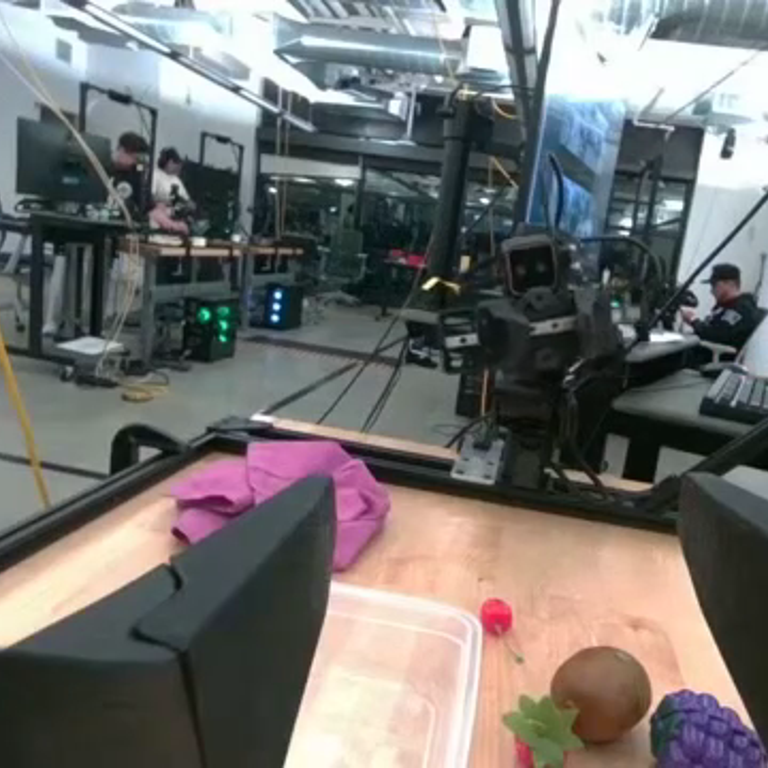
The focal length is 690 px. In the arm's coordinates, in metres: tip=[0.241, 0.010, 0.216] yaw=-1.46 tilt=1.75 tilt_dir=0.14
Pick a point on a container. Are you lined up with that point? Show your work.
Container: at (391, 673)
Going straight down, the gripper lands: below the image
Offset right in the image ≈ -0.020 m
Offset up in the image ≈ 0.300 m
Image right, in the arm's axes = (cos(yaw), sin(yaw)) = (cos(-1.46), sin(-1.46)) = (0.111, -0.994)
Image up, in the arm's axes = (-sin(yaw), cos(yaw)) = (0.994, 0.111)
Move = offset right × image right + offset up × image up = -0.020 × (0.111, -0.994) + 0.300 × (0.994, 0.111) = (0.296, 0.053) m
New position = tip + move = (0.241, 0.010) + (0.296, 0.053) = (0.537, 0.063) m
Length of the move = √(0.296² + 0.053²) = 0.301 m
Lined up (within 0.02 m)? 0.301 ≥ 0.02, so no
